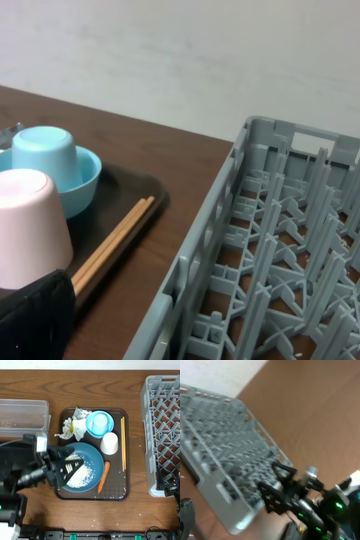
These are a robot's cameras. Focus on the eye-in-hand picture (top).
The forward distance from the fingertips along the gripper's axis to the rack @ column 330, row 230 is 197 mm.
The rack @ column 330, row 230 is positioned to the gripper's right.
